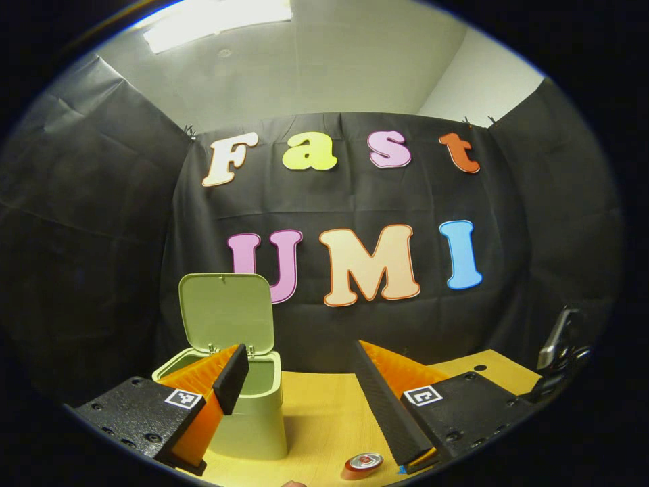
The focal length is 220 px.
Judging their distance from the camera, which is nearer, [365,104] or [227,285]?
[227,285]

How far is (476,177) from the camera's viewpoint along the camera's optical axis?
704mm

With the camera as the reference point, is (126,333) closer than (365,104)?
Yes

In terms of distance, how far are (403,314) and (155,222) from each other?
1.049 metres

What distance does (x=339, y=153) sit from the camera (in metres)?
0.827

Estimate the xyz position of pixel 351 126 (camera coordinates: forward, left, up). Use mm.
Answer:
(850, -140, 601)

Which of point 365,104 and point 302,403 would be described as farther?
point 365,104

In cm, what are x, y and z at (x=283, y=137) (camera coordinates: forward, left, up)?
(85.9, 17.2, 54.6)

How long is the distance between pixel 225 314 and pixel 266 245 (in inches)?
16.81

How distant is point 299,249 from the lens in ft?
2.462

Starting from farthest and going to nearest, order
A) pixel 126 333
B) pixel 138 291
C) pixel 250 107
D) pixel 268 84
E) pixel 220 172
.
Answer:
pixel 250 107, pixel 268 84, pixel 220 172, pixel 138 291, pixel 126 333

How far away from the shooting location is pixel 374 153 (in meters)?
0.815

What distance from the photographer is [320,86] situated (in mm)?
1554

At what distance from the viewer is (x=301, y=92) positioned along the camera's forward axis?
1.618 metres

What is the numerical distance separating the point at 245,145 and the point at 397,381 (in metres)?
1.061

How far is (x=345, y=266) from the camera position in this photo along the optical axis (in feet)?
2.384

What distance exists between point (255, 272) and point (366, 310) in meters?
0.429

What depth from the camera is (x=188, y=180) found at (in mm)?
856

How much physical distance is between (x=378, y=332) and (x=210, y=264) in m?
0.714

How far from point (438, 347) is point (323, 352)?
1.431 feet

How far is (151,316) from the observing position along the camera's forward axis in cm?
63.2

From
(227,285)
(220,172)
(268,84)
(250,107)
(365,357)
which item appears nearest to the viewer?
(365,357)

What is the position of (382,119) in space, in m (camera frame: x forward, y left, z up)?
(0.840, -0.291, 0.661)
